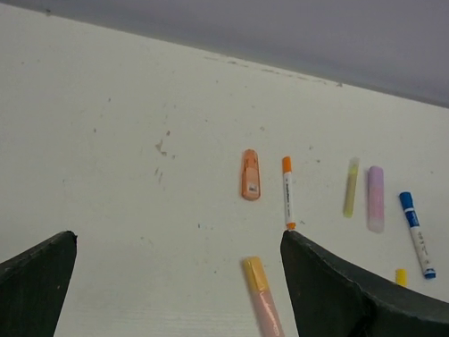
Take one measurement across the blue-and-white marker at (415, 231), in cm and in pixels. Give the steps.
True span ≈ 14.2 cm
Edges: (404, 192), (430, 278)
Span in the image = √((430 - 404)² + (278 - 192)²) = 90 px
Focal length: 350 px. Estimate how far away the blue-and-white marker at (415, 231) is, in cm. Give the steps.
Depth = focal length × true span / span in the image = 350 × 14.2 / 90 = 55.2 cm
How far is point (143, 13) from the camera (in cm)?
62.2
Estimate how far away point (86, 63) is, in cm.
55.2
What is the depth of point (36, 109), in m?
0.486
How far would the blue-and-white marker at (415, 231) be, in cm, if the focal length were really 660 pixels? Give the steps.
Depth = focal length × true span / span in the image = 660 × 14.2 / 90 = 104.1 cm
